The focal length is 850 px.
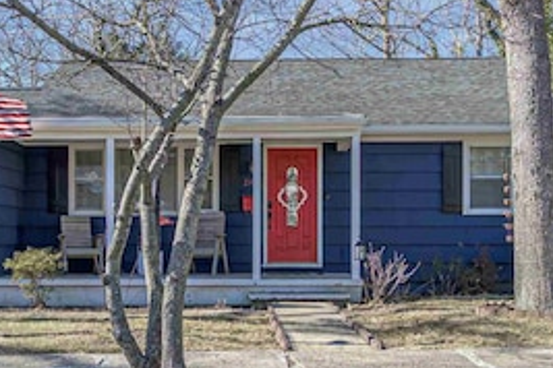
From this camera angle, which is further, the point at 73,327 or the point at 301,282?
the point at 301,282

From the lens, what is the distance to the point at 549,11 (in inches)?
930

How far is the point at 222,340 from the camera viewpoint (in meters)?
8.15

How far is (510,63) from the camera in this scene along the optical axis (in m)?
9.85

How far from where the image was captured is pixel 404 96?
13.7 metres

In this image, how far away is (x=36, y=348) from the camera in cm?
749

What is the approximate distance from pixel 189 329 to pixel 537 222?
13.2ft

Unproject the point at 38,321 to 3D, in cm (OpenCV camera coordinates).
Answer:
(-271, 157, 938)

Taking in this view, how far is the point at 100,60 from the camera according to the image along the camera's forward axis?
488 cm

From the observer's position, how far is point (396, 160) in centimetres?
1283

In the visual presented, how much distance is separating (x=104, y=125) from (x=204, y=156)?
644 cm

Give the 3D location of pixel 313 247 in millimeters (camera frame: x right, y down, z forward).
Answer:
(544, 961, 12918)

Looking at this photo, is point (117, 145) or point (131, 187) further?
point (117, 145)

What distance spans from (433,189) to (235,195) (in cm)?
293

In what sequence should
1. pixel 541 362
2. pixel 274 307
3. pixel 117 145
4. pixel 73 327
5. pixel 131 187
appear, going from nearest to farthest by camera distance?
pixel 131 187
pixel 541 362
pixel 73 327
pixel 274 307
pixel 117 145

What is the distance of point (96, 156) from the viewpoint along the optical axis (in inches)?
506

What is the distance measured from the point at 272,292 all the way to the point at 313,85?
4126 millimetres

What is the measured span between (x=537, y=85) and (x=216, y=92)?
18.3ft

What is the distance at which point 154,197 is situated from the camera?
5186mm

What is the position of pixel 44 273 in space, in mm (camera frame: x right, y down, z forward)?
(-2977, 1155, 10581)

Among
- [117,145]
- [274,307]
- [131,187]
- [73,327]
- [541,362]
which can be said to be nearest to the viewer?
[131,187]

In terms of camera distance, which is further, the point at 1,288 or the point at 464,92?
the point at 464,92

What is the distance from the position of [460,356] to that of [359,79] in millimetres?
7800
